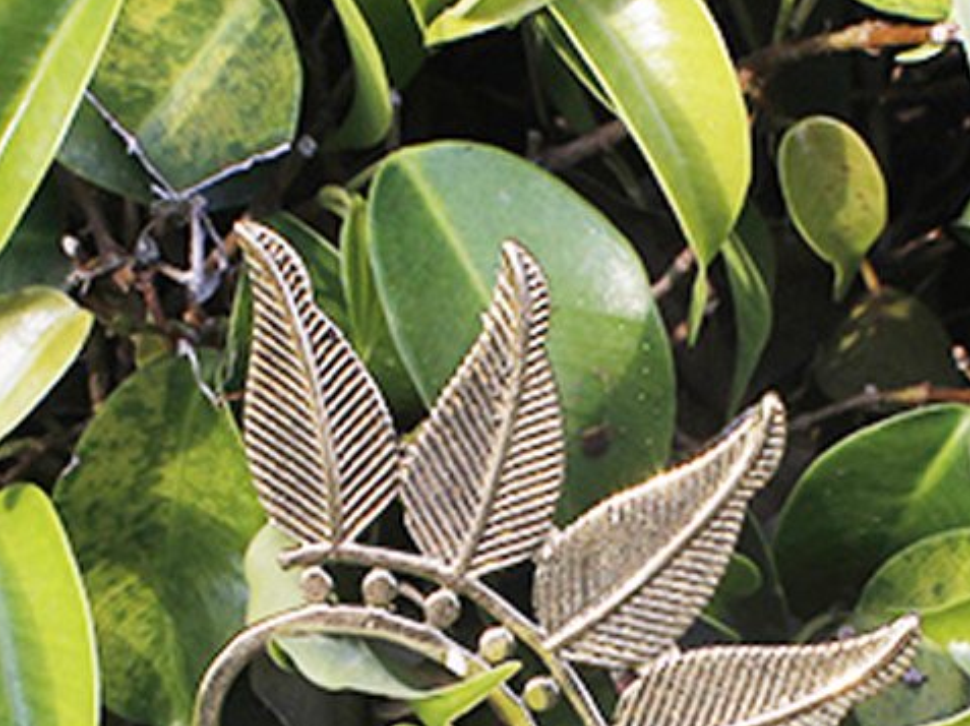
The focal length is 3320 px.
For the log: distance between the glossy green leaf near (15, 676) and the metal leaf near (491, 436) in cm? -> 3.8 centimeters.
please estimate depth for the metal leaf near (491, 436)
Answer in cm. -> 23.8 centimeters.
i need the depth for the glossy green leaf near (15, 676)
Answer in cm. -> 23.7 centimeters.
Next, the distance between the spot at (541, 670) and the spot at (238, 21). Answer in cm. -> 5.3 centimeters.
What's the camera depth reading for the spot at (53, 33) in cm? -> 23.7 centimeters.
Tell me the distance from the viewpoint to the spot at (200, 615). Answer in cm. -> 25.0 centimeters.
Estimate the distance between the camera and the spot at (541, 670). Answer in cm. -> 25.0 centimeters.
